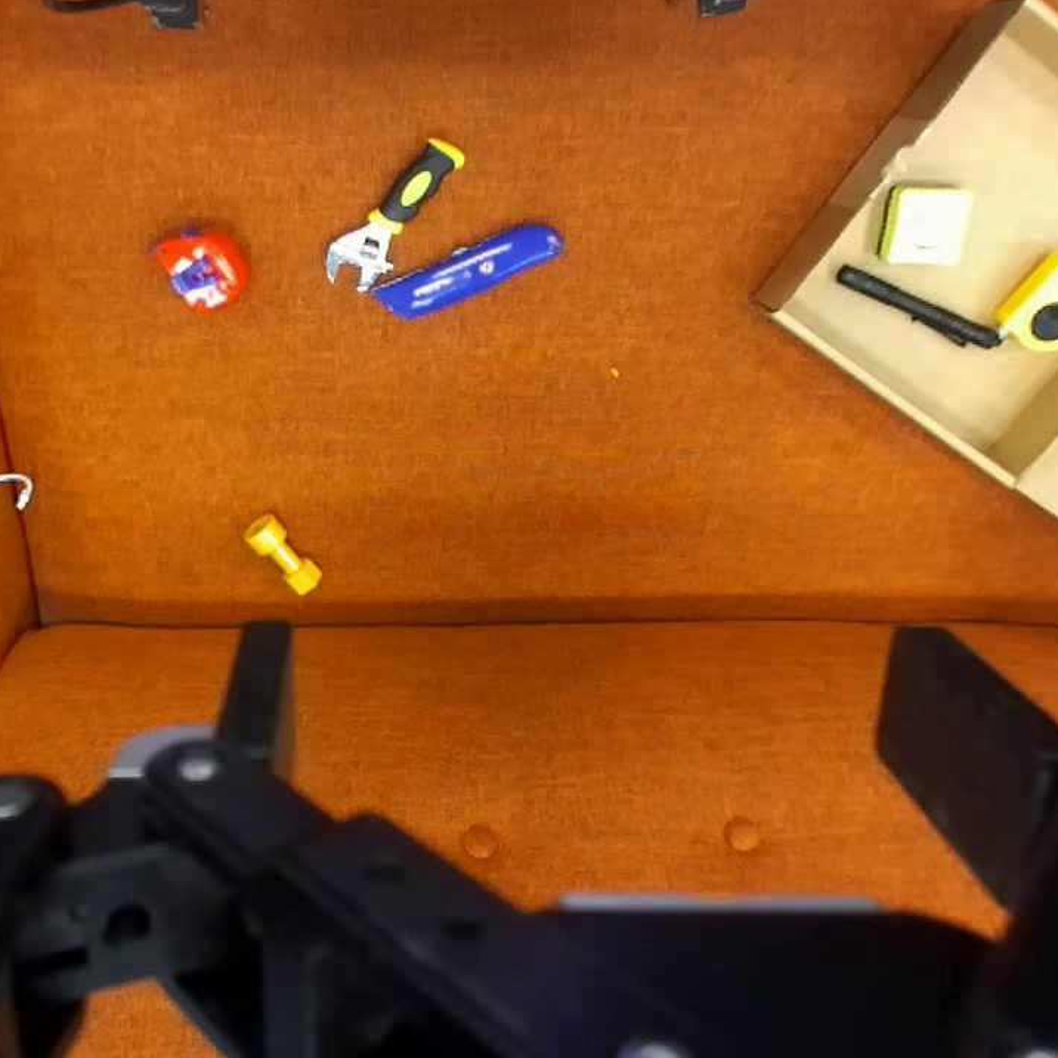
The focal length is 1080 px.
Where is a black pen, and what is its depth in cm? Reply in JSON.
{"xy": [916, 306], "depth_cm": 79.2}
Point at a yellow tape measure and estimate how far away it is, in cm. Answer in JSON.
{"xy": [1055, 300], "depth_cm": 78.0}
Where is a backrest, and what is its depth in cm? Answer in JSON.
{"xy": [600, 763], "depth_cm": 75.2}
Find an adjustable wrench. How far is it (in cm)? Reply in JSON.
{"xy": [405, 201], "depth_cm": 76.6}
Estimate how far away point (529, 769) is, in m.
0.748
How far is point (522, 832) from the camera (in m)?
0.709
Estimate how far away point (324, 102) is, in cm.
76.2
